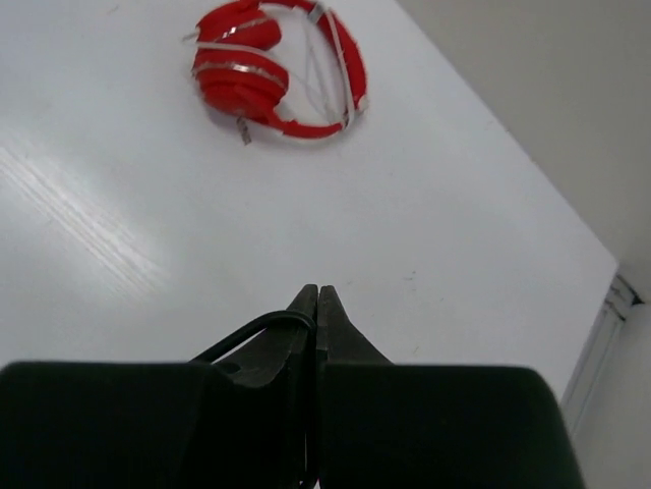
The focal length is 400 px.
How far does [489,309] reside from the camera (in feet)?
1.748

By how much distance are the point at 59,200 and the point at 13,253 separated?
0.057 m

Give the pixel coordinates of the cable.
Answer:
(255, 330)

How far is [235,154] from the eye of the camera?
0.428m

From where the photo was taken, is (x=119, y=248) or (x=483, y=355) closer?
(x=119, y=248)

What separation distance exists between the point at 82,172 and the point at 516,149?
56.6cm

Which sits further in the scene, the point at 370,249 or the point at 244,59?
the point at 370,249

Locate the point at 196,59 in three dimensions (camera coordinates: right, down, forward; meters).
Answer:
(-0.132, -0.174, 0.379)

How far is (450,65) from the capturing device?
0.576 meters

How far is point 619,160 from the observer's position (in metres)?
0.522

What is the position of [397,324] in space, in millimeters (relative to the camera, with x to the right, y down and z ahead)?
(74, 98, 473)

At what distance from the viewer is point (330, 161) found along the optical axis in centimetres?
47.3

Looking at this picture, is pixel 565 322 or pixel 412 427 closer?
pixel 412 427

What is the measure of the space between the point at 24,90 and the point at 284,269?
29.1 centimetres

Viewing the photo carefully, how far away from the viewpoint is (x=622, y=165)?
526mm

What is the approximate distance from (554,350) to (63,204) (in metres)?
0.630

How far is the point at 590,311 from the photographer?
2.010 feet

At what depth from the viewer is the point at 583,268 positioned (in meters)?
0.620
